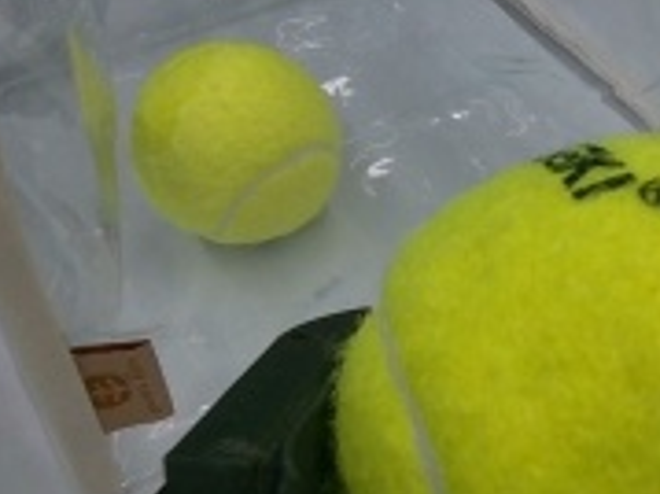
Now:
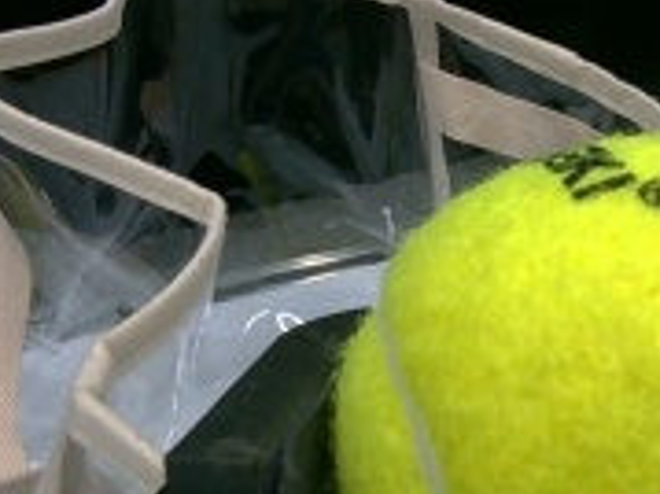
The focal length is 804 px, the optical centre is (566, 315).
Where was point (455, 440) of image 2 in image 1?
moved
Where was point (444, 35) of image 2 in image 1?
out of view
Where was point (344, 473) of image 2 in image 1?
on the gripper
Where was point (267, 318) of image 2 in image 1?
out of view
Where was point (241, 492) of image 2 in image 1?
on the gripper
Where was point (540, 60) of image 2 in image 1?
out of view
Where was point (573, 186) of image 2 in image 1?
on the gripper
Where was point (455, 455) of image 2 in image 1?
moved
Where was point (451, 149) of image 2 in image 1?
out of view
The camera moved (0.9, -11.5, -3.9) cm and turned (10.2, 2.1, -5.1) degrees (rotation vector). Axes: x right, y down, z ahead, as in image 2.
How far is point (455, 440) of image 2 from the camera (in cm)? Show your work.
Match in image 1: it moved, so can't triangulate
Estimated depth ≈ 6.5 cm
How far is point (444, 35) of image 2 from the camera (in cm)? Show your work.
Match in image 1: out of view, so can't triangulate
Estimated depth ≈ 31.2 cm
